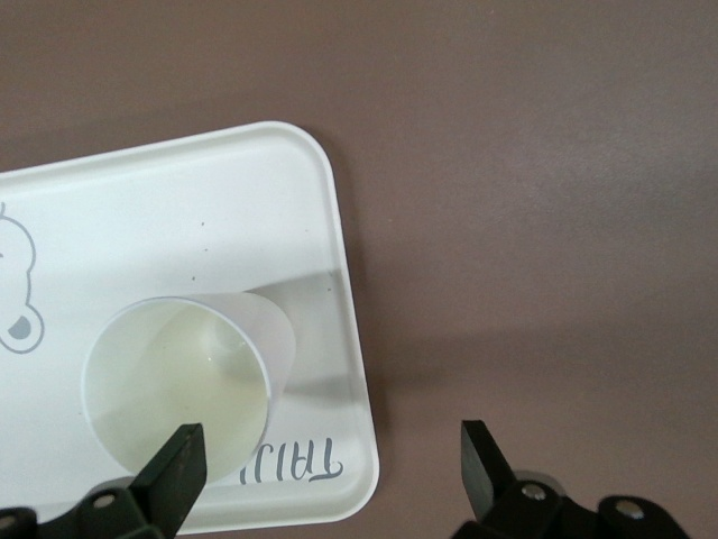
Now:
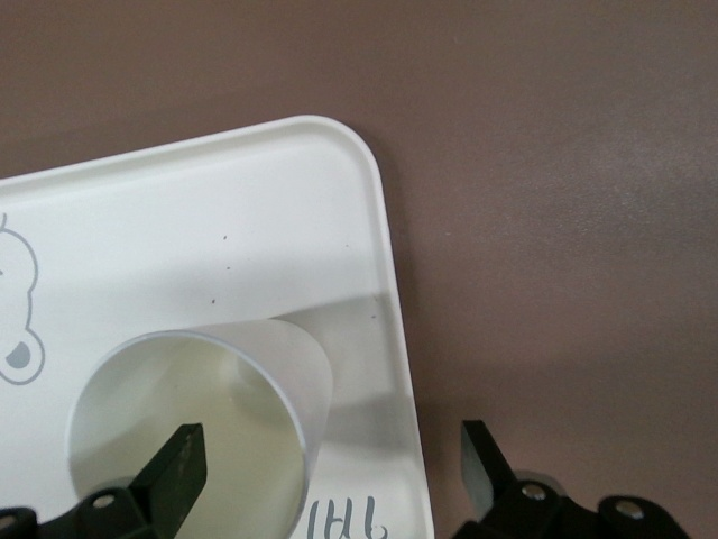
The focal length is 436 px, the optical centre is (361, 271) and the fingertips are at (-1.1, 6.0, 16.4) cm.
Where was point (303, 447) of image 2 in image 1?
[269, 398]
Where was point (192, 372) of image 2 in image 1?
[177, 336]
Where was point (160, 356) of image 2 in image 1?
[152, 321]
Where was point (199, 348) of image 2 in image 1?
[182, 317]
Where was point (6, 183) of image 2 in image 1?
[4, 176]
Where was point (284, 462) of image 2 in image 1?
[255, 408]
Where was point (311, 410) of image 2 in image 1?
[277, 367]
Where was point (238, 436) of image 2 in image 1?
[216, 389]
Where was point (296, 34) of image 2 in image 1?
[261, 49]
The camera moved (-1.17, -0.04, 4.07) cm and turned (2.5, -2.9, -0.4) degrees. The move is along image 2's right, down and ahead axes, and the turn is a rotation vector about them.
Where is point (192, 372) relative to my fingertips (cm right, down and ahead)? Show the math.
Same point in image 1: (177, 336)
Lens distortion: small
With the camera's turn undone = (177, 336) rotated by (-2.5, 2.9, 0.4) degrees = (201, 353)
Parallax in y = 353 − 372 = -19 px
Pixels from centre = 353 − 271 = 82 px
Depth = (focal length × move down − pixels from centre × move ahead) / parallax = (436 × (-0.04) − 82 × 4.07) / (-19) = (-17.44 − 333.74) / (-19) = -351.18 / (-19) = 18.5 cm
Right of the camera = (x − centre x) × depth / focal length = (192 − 361) × 18.5 / 436 = -7.2 cm
Down from the camera = (y − centre y) × depth / focal length = (372 − 271) × 18.5 / 436 = 4.3 cm
From the fingertips = (right, down, depth) − fingertips = (-7.2, 4.3, 18.5) − (-1.1, 6.0, 16.4) = (-6.1, -1.7, 2.1) cm
If I closed now, would that point be between the fingertips? no
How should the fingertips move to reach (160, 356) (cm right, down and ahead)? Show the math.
Same point in image 1: (152, 321)
Lens distortion: small
With the camera's turn undone = (152, 321) rotated by (-2.5, 2.9, 0.4) degrees = (177, 338)
Parallax in y = 338 − 356 = -18 px
Pixels from centre = 338 − 271 = 67 px
Depth = (focal length × move down − pixels from centre × move ahead) / parallax = (436 × (-0.04) − 67 × 4.07) / (-18) = (-17.44 − 272.69) / (-18) = -290.13 / (-18) = 16.1 cm
Right of the camera = (x − centre x) × depth / focal length = (160 − 361) × 16.1 / 436 = -7.4 cm
Down from the camera = (y − centre y) × depth / focal length = (356 − 271) × 16.1 / 436 = 3.1 cm
From the fingertips = (right, down, depth) − fingertips = (-7.4, 3.1, 16.1) − (-1.1, 6.0, 16.4) = (-6.3, -2.9, -0.3) cm
If I closed now, would that point be between the fingertips? no
